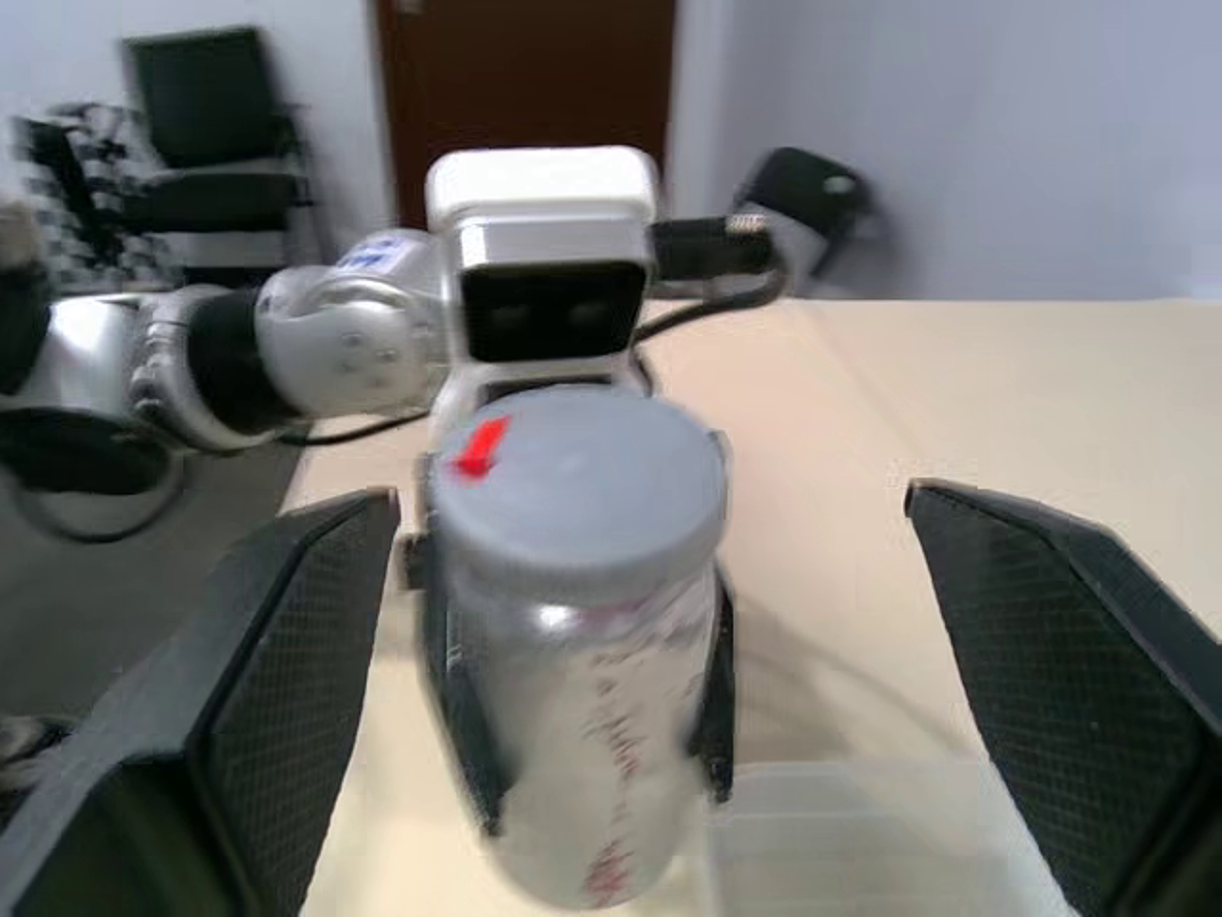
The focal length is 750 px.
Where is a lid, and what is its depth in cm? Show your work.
Pixel: (579, 495)
Edge pixels: (432, 494), (726, 494)
Size in the image = 726 - 432 = 294 px
Physical size ~ 4.1 cm
Distance = focal length * physical size / size in the image = 750 * 4.1 / 294 = 10.5 cm
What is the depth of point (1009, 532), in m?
0.080
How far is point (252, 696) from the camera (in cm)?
6.1
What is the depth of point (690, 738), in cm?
12.4
